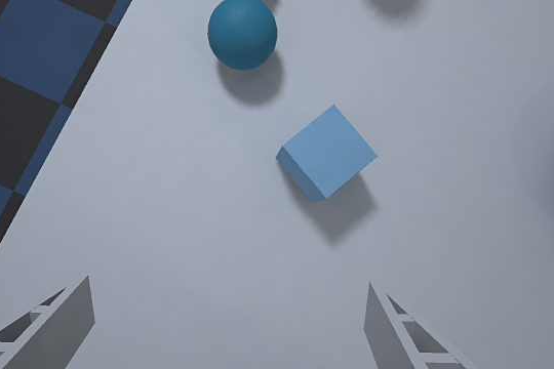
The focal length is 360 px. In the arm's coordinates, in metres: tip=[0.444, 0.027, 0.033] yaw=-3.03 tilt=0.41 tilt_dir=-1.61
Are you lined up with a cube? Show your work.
Cube: pixel (325, 155)
Going straight down, the gripper lands at: (233, 263)
Gap right in the picture ~ 0.046 m
Gap up in the picture ~ 0.059 m
Picture right, in the arm's axes = (cos(yaw), sin(yaw)) = (cos(-3.03), sin(-3.03)) = (-0.994, -0.111)
Picture up, in the arm's axes = (-sin(yaw), cos(yaw)) = (0.111, -0.994)
Move = gap right * picture right + gap up * picture up = 0.046 * (-0.994, -0.111) + 0.059 * (0.111, -0.994) = (-0.039, -0.064) m
New position = tip + move = (0.444, 0.027) + (-0.039, -0.064) = (0.405, -0.037) m
Distance to move = sqrt((-0.039)**2 + (-0.064)**2) = 0.075 m
Lined up (within 0.02 m)? 0.075 >= 0.02, so no
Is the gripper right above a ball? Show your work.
Ball: pixel (242, 33)
Going straight down, the gripper lands at: (233, 263)
Gap right in the picture ~ 0.002 m
Gap up in the picture ~ 0.122 m
Picture right, in the arm's axes = (cos(yaw), sin(yaw)) = (cos(-3.03), sin(-3.03)) = (-0.994, -0.111)
Picture up, in the arm's axes = (-sin(yaw), cos(yaw)) = (0.111, -0.994)
Move = gap right * picture right + gap up * picture up = 0.002 * (-0.994, -0.111) + 0.122 * (0.111, -0.994) = (0.012, -0.121) m
New position = tip + move = (0.444, 0.027) + (0.012, -0.121) = (0.456, -0.094) m
Distance to move = sqrt(0.012**2 + (-0.121)**2) = 0.122 m
Lined up (within 0.02 m)? 0.122 >= 0.02, so no
